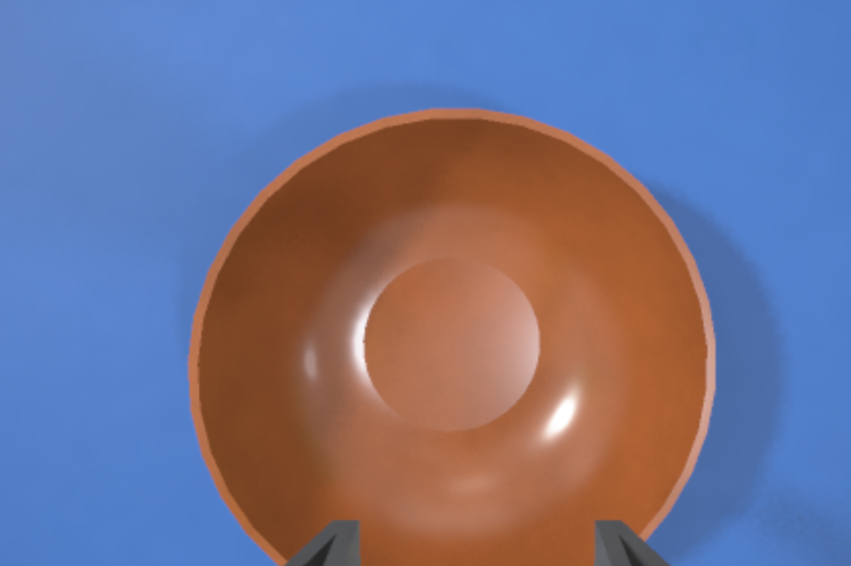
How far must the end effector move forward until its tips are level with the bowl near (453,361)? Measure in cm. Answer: That'd be 16.1 cm.
